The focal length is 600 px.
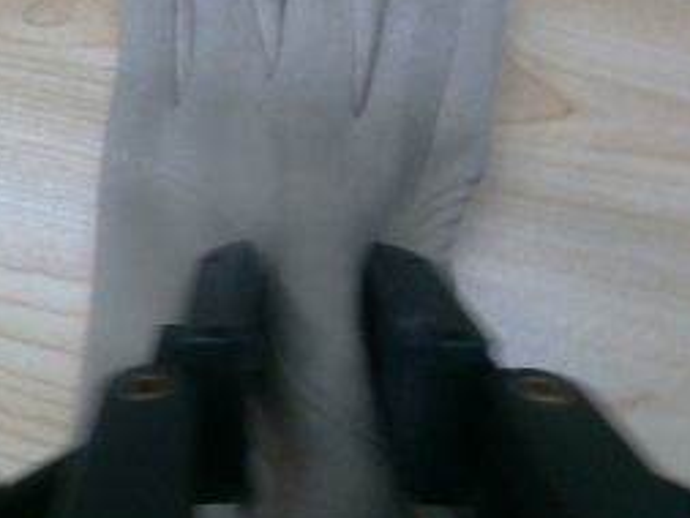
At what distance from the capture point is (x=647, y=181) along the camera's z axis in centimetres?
13.9

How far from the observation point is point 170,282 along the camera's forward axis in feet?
0.32

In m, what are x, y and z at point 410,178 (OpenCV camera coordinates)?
(0.012, -0.015, 0.115)

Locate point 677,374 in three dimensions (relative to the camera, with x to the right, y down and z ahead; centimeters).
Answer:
(6.2, 2.2, 12.2)

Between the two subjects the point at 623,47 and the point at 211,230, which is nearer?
the point at 211,230

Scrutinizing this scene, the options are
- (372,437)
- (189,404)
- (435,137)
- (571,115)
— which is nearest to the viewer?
(189,404)

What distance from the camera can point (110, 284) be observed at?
9.6cm

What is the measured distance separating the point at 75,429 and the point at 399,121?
8.5cm

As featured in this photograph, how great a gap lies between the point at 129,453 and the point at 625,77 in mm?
140

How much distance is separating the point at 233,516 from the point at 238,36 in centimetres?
9.7

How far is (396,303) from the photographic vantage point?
0.280ft

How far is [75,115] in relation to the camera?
126mm

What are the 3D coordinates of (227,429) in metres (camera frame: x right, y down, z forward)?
(-0.015, 0.022, 0.074)

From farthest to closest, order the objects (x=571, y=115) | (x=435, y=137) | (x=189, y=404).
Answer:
(x=571, y=115) → (x=435, y=137) → (x=189, y=404)

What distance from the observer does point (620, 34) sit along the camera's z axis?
0.507ft

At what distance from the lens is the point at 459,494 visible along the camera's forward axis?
79 mm

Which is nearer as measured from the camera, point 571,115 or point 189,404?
point 189,404

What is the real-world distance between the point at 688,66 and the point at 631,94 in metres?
0.02

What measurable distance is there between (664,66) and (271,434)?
12.7 cm

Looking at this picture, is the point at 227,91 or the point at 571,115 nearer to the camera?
the point at 227,91

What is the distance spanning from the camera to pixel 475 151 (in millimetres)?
120

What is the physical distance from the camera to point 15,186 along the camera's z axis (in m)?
0.12
